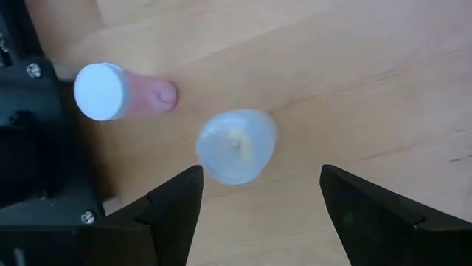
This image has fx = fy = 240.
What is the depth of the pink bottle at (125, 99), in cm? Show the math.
True size ≈ 2.4 cm
Opposite edges: (122, 69), (128, 117)
Size in pixels = √((128 − 122)² + (117 − 69)²) = 48 px
Distance from the camera = focal length × true size ÷ size in pixels = 240 × 2.4 ÷ 48 = 12.0 cm
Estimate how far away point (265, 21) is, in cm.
15.2
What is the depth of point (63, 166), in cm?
16.9
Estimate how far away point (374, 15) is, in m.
0.14
